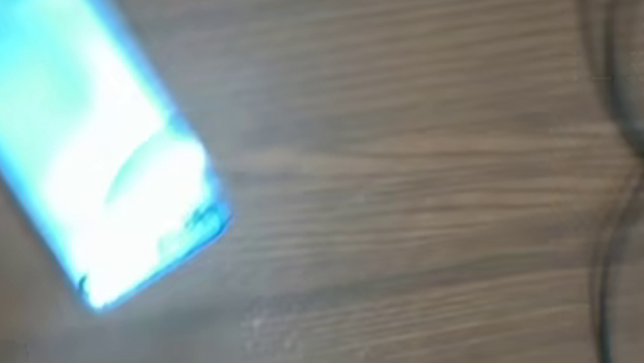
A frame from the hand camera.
farther from viewpoint pixel [558, 66] vs pixel [386, 161]: pixel [558, 66]
closer to camera (pixel [114, 118] vs pixel [465, 333]): pixel [114, 118]
pixel [375, 186] distance from viewpoint: 34.1 cm
camera-to-pixel [299, 130] distance: 32.8 cm
sensor-to-pixel [157, 163] distance: 28.8 cm
